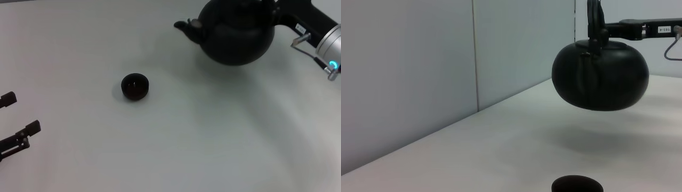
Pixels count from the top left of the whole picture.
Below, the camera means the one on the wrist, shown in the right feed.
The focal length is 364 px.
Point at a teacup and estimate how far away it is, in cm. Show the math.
Position in the image: (577, 189)
Endpoints: (551, 187), (602, 187)
Size in pixels = 602 - 551 = 51 px
Actual size ≈ 5.1 cm
Depth = focal length × actual size / size in pixels = 364 × 5.1 / 51 = 36.4 cm
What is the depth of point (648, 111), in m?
0.653
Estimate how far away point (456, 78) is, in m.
0.638
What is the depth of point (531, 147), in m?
0.527
